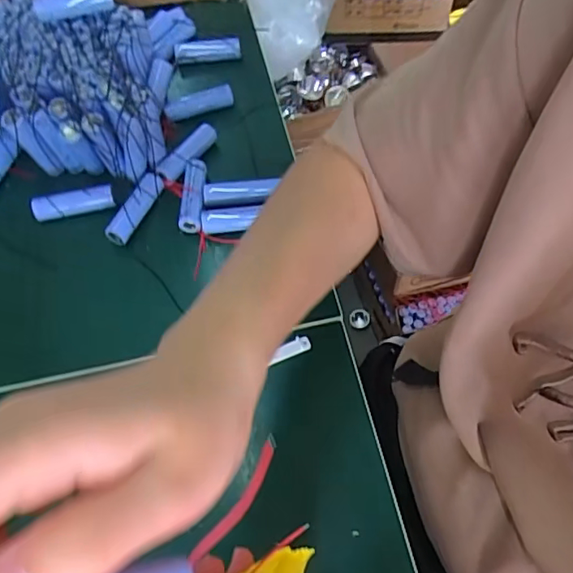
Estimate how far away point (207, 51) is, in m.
0.524
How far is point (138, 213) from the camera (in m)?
0.410
